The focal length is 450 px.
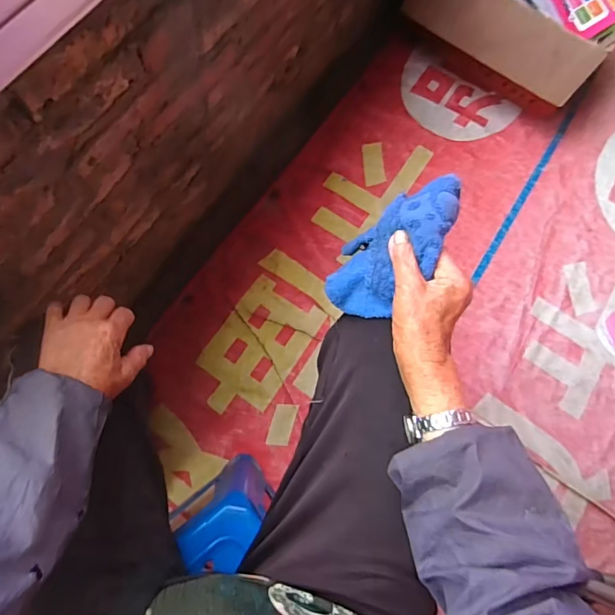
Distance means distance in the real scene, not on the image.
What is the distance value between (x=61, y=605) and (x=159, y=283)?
1.976 feet

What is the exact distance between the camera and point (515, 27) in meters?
0.990

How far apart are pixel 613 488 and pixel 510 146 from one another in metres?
0.756

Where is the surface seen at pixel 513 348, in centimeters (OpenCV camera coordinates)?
(41.6, 7.9, 99.2)

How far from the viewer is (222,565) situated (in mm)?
563

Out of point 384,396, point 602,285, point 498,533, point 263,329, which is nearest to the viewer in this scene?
point 498,533

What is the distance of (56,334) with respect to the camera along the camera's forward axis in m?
0.408

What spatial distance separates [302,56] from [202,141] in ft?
1.122

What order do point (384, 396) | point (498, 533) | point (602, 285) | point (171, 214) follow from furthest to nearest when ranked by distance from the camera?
point (602, 285)
point (171, 214)
point (384, 396)
point (498, 533)

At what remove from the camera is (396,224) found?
449mm

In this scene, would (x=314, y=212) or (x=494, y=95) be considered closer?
(x=314, y=212)

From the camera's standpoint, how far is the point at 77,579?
41.1 centimetres

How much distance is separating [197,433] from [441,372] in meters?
0.590

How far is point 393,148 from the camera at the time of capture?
1101 millimetres

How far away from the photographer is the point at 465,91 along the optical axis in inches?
46.12

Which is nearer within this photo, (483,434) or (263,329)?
(483,434)

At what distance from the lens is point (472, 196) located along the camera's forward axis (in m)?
1.077

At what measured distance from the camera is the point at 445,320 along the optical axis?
0.413 metres

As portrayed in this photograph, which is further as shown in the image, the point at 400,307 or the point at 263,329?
the point at 263,329

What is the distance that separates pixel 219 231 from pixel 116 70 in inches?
20.49

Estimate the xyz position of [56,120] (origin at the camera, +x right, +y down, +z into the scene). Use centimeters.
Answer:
(-25.5, -19.0, 42.3)

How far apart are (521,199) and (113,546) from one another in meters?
1.062

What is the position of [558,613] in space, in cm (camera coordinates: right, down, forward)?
(15.1, 18.6, 31.2)
